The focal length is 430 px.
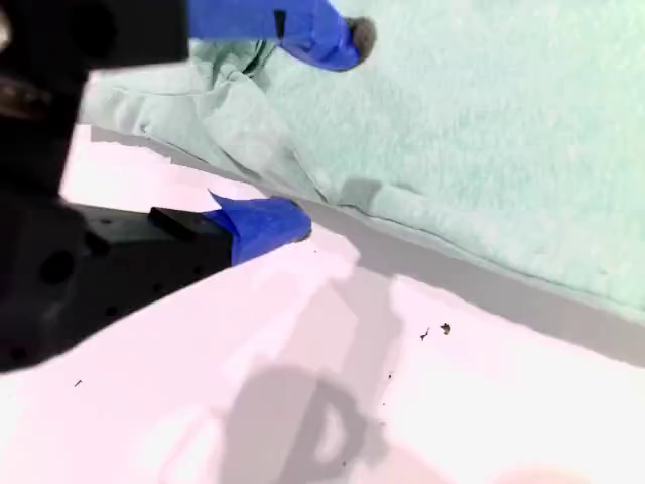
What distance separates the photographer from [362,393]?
0.137 meters

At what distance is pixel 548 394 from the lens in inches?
4.46

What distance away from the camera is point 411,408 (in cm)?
12.8

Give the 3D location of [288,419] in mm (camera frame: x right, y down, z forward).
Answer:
(-19, 69, 146)

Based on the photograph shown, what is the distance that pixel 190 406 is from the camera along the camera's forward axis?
168 millimetres

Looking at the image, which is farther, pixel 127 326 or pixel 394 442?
pixel 127 326

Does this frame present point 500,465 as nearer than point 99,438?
Yes

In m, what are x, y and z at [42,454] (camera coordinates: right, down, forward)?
(-0.135, 0.108, 0.199)

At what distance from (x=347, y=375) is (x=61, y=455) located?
0.473ft

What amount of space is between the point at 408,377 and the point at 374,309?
0.083 ft

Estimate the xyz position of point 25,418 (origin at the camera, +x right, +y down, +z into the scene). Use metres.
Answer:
(-0.152, 0.097, 0.212)

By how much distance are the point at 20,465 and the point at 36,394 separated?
0.033 metres

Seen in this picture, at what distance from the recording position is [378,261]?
0.147m

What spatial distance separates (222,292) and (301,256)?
4.0cm

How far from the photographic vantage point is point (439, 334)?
13.1 cm

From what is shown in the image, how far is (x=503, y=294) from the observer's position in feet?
0.411

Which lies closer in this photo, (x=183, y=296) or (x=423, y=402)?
(x=423, y=402)

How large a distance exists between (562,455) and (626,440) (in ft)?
0.048

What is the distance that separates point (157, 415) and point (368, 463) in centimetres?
9.2

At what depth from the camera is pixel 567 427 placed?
11.0cm

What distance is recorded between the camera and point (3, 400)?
225 mm
